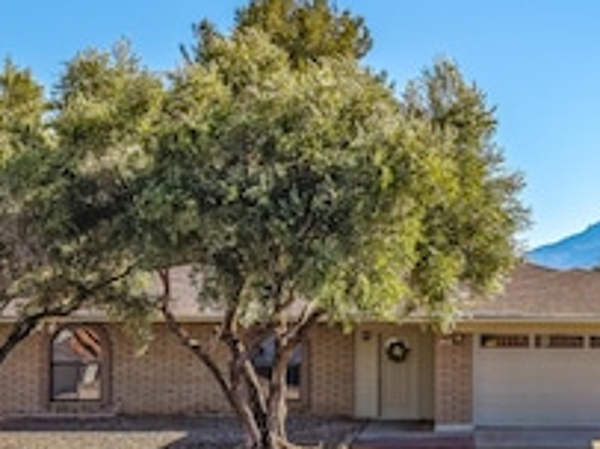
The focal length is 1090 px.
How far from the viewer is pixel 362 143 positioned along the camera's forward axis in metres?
13.8

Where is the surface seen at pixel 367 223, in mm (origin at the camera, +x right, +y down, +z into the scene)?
(853, -10, 13604)

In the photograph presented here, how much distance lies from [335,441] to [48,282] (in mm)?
6453

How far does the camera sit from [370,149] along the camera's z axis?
45.1 feet

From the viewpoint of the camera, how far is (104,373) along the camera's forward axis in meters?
24.6

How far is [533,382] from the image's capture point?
73.7 feet

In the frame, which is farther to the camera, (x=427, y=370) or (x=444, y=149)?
(x=427, y=370)

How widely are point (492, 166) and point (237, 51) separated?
452 cm

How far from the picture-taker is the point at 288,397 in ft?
80.2

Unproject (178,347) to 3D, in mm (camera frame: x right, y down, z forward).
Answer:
(-2682, 2743, 24342)

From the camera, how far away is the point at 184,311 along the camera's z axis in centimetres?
2353

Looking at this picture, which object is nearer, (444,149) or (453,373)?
(444,149)

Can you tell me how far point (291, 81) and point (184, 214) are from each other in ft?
7.75

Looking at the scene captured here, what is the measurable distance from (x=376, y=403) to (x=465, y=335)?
283 centimetres

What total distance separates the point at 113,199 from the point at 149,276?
84.1 inches

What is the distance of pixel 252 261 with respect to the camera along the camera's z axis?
46.3ft

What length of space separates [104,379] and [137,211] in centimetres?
1150

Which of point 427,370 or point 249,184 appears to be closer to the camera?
point 249,184

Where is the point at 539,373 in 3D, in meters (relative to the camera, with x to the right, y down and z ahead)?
(4.98, 3.11, 22.47)

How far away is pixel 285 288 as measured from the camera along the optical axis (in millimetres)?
16035

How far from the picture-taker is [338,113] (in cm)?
1432
